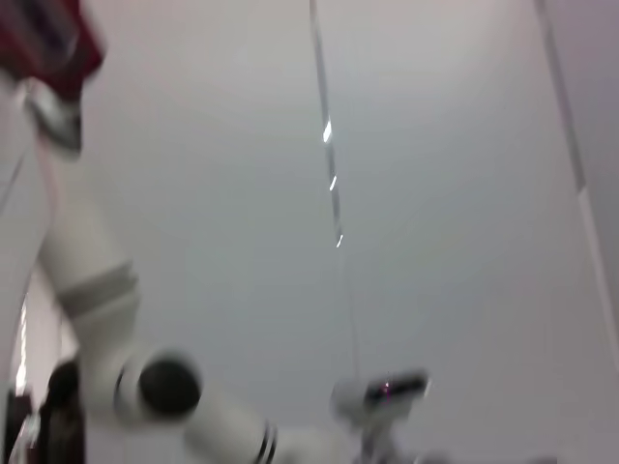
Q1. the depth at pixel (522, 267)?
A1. The depth is 949 millimetres.

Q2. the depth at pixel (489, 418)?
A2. The depth is 884 millimetres.

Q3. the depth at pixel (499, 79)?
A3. The depth is 1050 millimetres.

